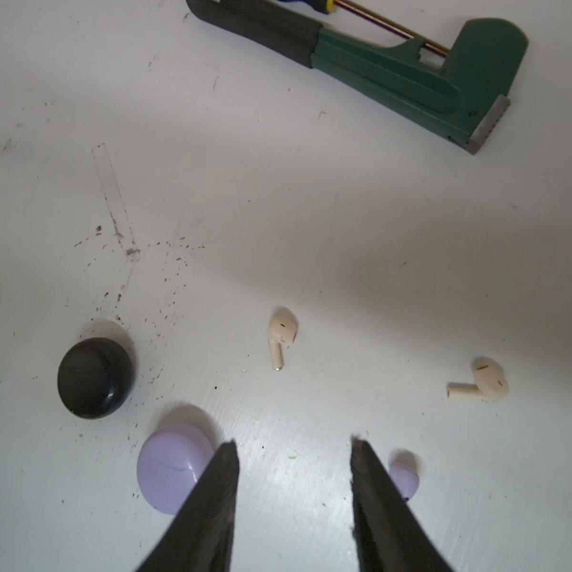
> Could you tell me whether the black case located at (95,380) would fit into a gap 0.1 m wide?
yes
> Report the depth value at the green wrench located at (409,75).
18.4 cm
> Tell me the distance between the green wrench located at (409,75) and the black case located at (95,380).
25.9 cm
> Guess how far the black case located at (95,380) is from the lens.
20.6 cm
